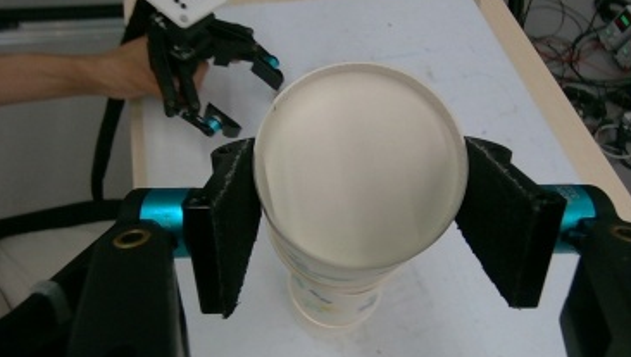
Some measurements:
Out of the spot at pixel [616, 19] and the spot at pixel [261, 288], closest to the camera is the spot at pixel [261, 288].
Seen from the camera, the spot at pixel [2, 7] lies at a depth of one hundred thirty centimetres.
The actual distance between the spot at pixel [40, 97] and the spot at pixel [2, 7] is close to one hundred twenty-eight centimetres.
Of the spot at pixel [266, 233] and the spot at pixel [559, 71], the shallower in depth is the spot at pixel [266, 233].
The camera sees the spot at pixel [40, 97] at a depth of forty centimetres.
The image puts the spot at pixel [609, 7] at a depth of one hundred fifty-six centimetres.
